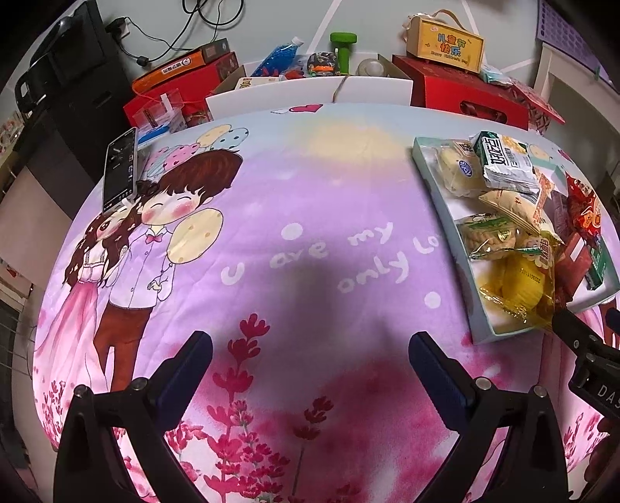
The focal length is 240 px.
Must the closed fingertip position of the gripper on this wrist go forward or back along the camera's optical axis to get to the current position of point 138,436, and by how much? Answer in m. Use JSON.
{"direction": "back", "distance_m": 0.092}

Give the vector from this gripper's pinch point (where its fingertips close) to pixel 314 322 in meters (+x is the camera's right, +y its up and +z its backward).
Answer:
(0.005, -0.006, -0.037)

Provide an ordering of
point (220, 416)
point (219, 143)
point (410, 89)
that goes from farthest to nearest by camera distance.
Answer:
point (410, 89)
point (219, 143)
point (220, 416)

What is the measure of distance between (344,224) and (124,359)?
0.25 meters

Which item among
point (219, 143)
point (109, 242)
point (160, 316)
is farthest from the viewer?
point (219, 143)

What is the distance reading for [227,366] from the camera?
15.7cm

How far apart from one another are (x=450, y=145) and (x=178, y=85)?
60.4 centimetres

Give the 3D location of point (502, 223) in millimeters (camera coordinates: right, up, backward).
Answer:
(156, 34, -143)

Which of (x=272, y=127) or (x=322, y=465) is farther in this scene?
(x=272, y=127)

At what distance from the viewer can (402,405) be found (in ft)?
0.43

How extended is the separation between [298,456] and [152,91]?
0.75 m

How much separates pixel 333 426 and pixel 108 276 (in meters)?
0.29

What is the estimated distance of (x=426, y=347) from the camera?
0.09m

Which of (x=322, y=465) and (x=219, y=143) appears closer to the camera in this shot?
(x=322, y=465)

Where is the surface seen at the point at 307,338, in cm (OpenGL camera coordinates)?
(-0.1, -5.1, -16.3)

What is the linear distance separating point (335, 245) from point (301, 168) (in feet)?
0.36

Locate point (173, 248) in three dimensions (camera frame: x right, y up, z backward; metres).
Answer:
(-0.138, 0.018, -0.213)

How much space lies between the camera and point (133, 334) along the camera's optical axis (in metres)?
0.17

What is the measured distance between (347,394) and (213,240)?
0.17m

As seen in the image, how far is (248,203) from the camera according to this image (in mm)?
231

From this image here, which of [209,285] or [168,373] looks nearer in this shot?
[168,373]

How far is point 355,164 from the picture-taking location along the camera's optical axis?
0.813 feet

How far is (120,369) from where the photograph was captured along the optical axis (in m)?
0.16

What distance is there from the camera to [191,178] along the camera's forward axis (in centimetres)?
26.7

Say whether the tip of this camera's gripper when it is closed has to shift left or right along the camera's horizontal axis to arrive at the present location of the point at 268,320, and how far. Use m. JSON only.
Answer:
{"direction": "left", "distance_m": 0.029}

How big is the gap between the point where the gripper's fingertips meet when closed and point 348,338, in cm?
4.3

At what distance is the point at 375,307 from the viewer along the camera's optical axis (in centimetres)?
16.8
